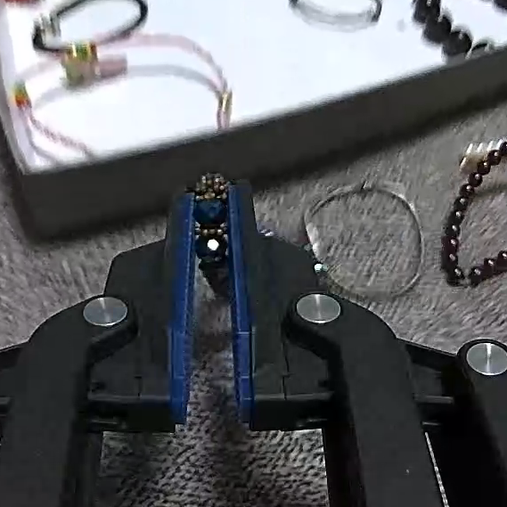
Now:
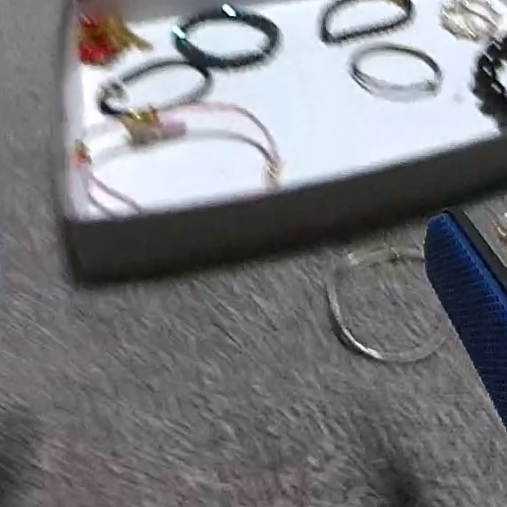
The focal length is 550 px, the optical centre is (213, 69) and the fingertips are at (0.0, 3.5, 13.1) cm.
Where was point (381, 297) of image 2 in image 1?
[353, 232]
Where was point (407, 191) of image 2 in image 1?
[362, 122]
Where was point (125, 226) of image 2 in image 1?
[80, 175]
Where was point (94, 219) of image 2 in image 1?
[44, 169]
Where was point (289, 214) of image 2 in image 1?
[247, 150]
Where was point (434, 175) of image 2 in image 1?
[387, 106]
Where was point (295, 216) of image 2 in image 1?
[254, 153]
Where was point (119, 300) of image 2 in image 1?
[82, 257]
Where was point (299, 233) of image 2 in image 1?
[259, 169]
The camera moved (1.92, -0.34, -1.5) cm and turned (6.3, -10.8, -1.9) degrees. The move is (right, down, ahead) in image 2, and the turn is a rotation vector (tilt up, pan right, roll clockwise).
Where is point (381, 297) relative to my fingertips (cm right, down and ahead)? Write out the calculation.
Same point in image 1: (353, 232)
Lens distortion: too large to triangulate
Estimated depth ≈ 17.5 cm
Right of the camera ≈ 5.9 cm
Down from the camera ≈ 8.0 cm
Offset = (right, down, depth) − fingertips = (5.9, 8.0, 17.5) − (0.0, 3.5, 13.1) = (5.9, 4.5, 4.4) cm
Would closing now pinch that exact spot? no
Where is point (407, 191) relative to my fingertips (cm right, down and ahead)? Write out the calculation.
Same point in image 1: (362, 122)
Lens distortion: too large to triangulate
Estimated depth ≈ 19.2 cm
Right of the camera ≈ 7.2 cm
Down from the camera ≈ 4.5 cm
Offset = (right, down, depth) − fingertips = (7.2, 4.5, 19.2) − (0.0, 3.5, 13.1) = (7.2, 1.0, 6.1) cm
Would closing now pinch that exact spot? no
